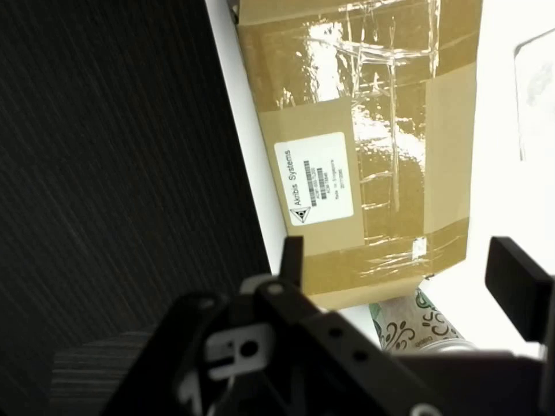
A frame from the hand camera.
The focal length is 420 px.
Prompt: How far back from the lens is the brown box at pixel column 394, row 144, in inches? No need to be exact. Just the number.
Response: 12

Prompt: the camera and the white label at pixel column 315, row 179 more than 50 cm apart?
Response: no

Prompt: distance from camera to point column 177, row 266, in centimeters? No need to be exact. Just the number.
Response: 146

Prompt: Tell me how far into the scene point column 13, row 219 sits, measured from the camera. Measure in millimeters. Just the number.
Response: 1285

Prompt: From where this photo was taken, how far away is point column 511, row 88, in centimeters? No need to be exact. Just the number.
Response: 36

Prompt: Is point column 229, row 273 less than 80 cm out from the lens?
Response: no

